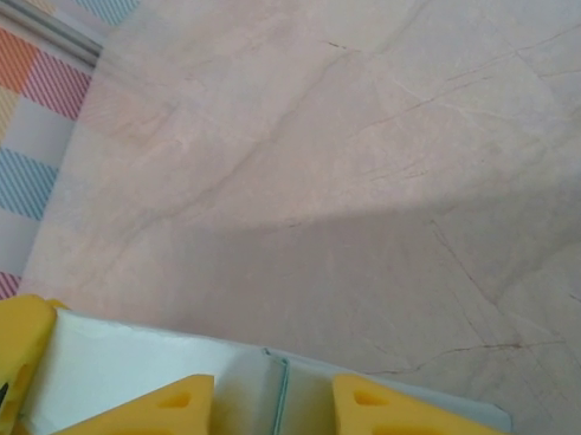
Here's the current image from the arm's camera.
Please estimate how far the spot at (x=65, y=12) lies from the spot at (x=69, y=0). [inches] around 1.1 in
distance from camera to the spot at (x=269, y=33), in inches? around 13.7 in
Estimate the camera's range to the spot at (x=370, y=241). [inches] around 8.3 in
